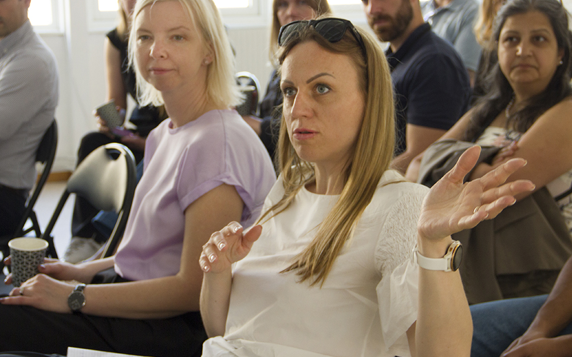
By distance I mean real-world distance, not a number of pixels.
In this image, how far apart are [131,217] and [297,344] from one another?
779mm

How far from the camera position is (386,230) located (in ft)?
3.42

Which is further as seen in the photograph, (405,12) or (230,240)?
(405,12)

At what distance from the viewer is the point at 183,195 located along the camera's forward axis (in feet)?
4.90

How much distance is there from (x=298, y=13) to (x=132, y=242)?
1732 millimetres

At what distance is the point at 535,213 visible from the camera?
5.61ft

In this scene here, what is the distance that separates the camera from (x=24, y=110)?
257 cm

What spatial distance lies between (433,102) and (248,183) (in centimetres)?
113

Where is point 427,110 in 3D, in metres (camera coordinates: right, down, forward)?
(0.56, -0.27, 2.36)

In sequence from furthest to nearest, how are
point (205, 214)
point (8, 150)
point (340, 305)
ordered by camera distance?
point (8, 150) > point (205, 214) > point (340, 305)

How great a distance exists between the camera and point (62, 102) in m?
5.25

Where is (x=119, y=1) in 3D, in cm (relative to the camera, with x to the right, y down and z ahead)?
(-92, -98, 332)

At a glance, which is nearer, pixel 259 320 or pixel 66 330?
pixel 259 320

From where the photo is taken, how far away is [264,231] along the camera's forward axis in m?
1.28

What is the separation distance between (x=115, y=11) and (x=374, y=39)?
14.8ft

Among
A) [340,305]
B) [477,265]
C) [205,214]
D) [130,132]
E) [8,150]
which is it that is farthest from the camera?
[130,132]

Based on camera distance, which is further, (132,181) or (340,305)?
(132,181)

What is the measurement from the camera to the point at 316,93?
1182mm

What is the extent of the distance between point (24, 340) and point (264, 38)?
454cm

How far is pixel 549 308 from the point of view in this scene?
1402 millimetres

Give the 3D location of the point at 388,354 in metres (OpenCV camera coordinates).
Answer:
(0.18, 0.31, 1.06)

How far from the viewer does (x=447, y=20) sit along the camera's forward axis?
3.71 meters

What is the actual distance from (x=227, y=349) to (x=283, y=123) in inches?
20.4
